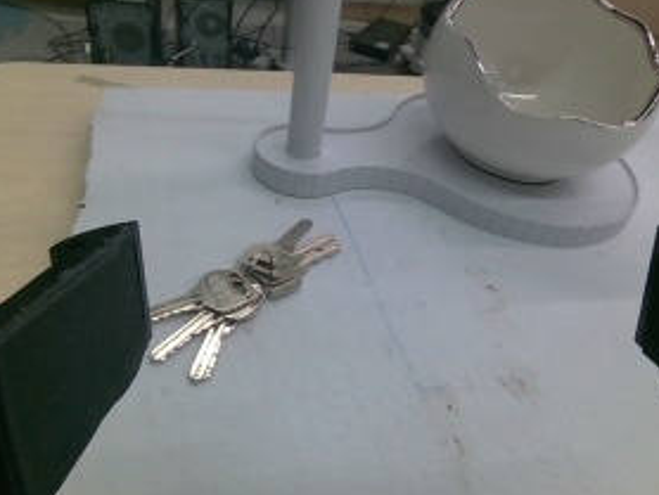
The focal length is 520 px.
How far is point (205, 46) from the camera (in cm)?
158.9
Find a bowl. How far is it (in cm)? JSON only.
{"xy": [548, 79], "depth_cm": 35.2}
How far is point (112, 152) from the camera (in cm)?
29.5
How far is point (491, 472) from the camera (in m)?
0.18
